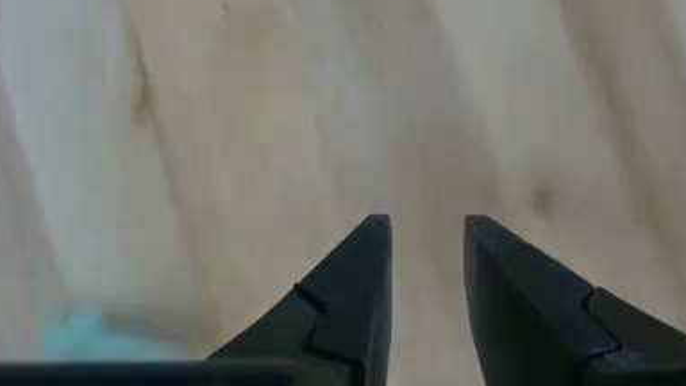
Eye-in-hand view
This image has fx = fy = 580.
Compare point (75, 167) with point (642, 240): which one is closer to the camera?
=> point (642, 240)
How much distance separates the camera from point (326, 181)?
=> ~6.4 inches
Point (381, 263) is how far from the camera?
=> ~3.4 inches
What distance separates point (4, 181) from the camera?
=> ~7.2 inches
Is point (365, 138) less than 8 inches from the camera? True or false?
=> true
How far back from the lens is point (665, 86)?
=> ~5.6 inches
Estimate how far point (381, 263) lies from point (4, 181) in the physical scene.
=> ~5.8 inches
